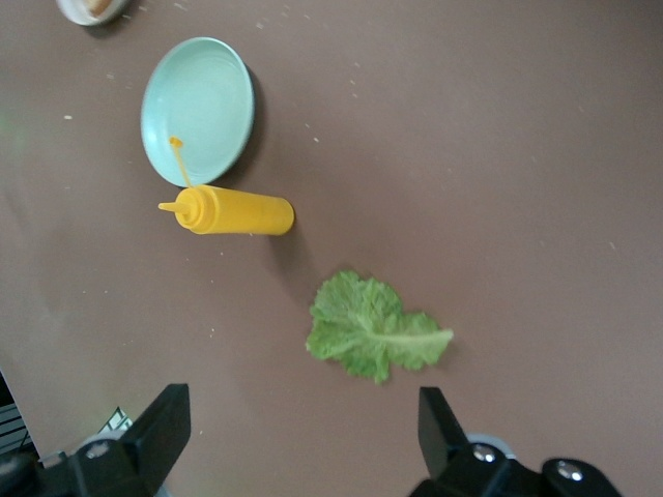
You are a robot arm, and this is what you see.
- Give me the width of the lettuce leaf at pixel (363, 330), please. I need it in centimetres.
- about 10.6 cm
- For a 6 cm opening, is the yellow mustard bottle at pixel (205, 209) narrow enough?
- yes
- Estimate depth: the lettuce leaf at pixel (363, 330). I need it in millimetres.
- about 435 mm
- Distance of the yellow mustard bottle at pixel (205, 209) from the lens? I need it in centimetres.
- about 36.8 cm
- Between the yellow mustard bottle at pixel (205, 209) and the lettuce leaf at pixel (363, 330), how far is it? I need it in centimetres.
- about 20.6 cm
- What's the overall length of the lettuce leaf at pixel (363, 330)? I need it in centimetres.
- about 15.1 cm
